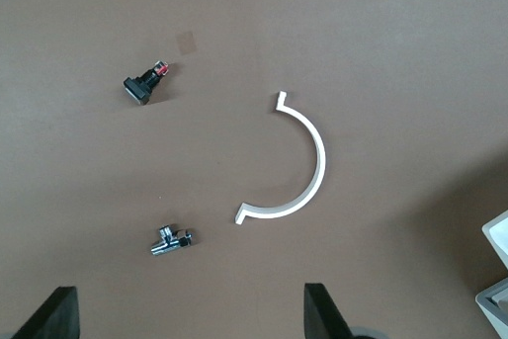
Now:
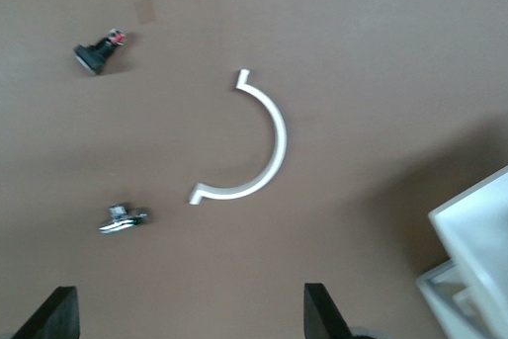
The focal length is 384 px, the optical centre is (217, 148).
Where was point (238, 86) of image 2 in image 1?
[277, 108]
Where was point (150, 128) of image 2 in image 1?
[194, 152]
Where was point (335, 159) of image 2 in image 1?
[378, 175]
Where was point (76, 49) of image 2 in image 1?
[125, 82]
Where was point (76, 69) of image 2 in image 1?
[125, 100]
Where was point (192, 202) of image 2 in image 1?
[237, 222]
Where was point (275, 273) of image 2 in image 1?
hidden
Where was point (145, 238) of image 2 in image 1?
[192, 259]
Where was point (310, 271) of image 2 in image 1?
[357, 289]
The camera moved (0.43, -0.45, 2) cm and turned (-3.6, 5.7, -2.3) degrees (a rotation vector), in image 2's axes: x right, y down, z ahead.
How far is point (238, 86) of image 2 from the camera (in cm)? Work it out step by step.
Match in image 1: (277, 108)
Lens distortion: small
Without the rotation = (277, 108) rotated by (3.6, -5.7, 2.3) degrees = (241, 86)
Parallax in x = 241 - 238 = 3 px, too small to triangulate
Depth by eye ≈ 49.4 cm
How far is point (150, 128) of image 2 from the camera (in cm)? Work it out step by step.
Match in image 1: (194, 152)
Lens distortion: small
Without the rotation = (194, 152) rotated by (3.6, -5.7, 2.3) degrees = (156, 126)
Parallax in x = 156 - 150 = 6 px, too small to triangulate
Depth by eye ≈ 51.6 cm
